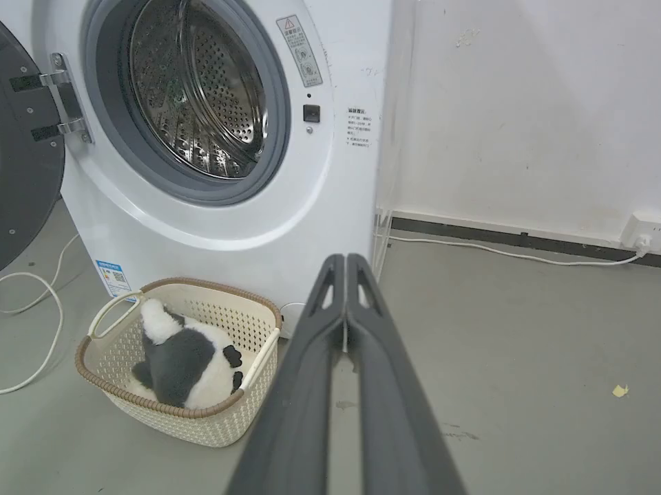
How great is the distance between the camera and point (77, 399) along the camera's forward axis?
0.619 metres

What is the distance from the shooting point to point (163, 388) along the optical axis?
0.548m

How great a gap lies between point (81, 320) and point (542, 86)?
1.213 metres

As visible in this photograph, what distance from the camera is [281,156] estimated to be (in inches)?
19.49

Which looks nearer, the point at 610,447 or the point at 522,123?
the point at 610,447

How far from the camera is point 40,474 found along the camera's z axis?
51.3cm

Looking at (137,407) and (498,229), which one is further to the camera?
(498,229)

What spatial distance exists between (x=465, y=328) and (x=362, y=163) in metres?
0.514

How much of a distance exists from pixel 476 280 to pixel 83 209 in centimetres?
91.9

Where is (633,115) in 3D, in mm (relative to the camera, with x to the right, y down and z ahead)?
(716, -311, 752)

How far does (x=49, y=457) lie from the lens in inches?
20.97

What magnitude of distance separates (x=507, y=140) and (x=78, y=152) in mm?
946

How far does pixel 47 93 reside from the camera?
499 mm

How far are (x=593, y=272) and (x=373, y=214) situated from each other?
81.2 centimetres

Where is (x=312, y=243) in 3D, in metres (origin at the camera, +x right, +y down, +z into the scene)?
(-0.029, -0.007, 0.535)

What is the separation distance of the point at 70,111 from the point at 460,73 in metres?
0.811

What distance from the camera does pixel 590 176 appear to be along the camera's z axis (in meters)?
0.851

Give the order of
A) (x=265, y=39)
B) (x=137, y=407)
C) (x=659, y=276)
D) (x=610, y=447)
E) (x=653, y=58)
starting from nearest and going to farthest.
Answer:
(x=265, y=39) → (x=137, y=407) → (x=610, y=447) → (x=653, y=58) → (x=659, y=276)

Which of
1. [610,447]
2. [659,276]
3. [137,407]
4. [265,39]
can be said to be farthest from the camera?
[659,276]

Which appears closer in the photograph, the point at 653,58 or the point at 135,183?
the point at 135,183

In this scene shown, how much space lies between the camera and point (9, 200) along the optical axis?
502 mm

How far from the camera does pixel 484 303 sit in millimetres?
830

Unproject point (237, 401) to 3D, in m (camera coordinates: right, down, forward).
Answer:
(-0.129, 0.216, 0.474)
